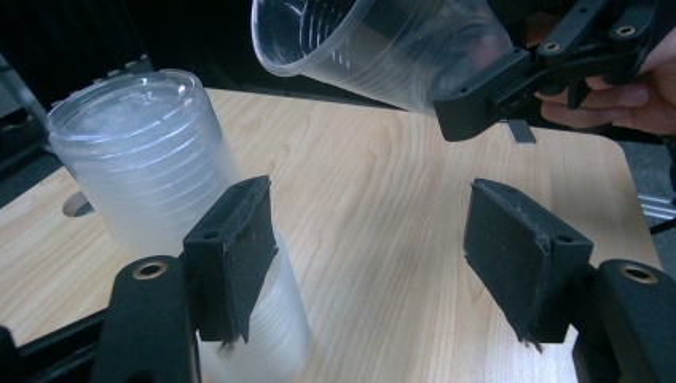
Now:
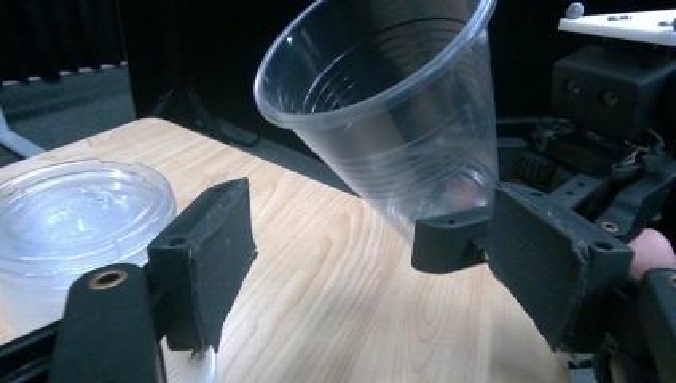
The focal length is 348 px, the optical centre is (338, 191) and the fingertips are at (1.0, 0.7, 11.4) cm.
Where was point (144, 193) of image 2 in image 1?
[175, 88]
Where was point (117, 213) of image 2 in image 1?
[156, 104]
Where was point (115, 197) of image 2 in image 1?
[152, 96]
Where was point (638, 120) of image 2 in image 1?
out of view
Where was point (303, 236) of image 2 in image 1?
[347, 156]
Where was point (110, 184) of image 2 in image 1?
[146, 89]
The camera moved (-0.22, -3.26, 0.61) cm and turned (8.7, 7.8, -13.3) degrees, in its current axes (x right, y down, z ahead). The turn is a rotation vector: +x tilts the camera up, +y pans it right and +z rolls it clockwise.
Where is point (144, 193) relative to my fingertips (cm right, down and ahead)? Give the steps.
Match in image 1: (175, 88)
Lens distortion: small
With the camera's turn undone = (175, 88) rotated by (-8.7, -7.8, 13.3) degrees = (146, 97)
Shift in y = 97 - 193 = -96 px
Pixels from centre = 97 - 191 = -94 px
Depth = (focal length * move down - pixels from centre * move ahead) / shift = (348 * (-3.26) - (-94) * 0.61) / (-96) = (-1134.48 - (-57.34)) / (-96) = -1077.14 / (-96) = 11.2 cm
Right of the camera = (x - centre x) * depth / focal length = (144 - 338) * 11.2 / 348 = -6.2 cm
Down from the camera = (y - centre y) * depth / focal length = (193 - 191) * 11.2 / 348 = 0.1 cm
Offset = (right, down, depth) - fingertips = (-6.2, 0.1, 11.2) - (1.0, 0.7, 11.4) = (-7.2, -0.6, -0.2) cm
Is that point where the fingertips would close? no
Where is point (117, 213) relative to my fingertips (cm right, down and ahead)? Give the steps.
Match in image 1: (156, 104)
Lens distortion: small
With the camera's turn undone = (156, 104) rotated by (-8.7, -7.8, 13.3) degrees = (120, 107)
Shift in y = 107 - 213 = -106 px
Pixels from centre = 107 - 191 = -84 px
Depth = (focal length * move down - pixels from centre * move ahead) / shift = (348 * (-3.26) - (-84) * 0.61) / (-106) = (-1134.48 - (-51.24)) / (-106) = -1083.24 / (-106) = 10.2 cm
Right of the camera = (x - centre x) * depth / focal length = (117 - 338) * 10.2 / 348 = -6.5 cm
Down from the camera = (y - centre y) * depth / focal length = (213 - 191) * 10.2 / 348 = 0.6 cm
Offset = (right, down, depth) - fingertips = (-6.5, 0.6, 10.2) - (1.0, 0.7, 11.4) = (-7.5, -0.1, -1.2) cm
Is that point where the fingertips would close? no
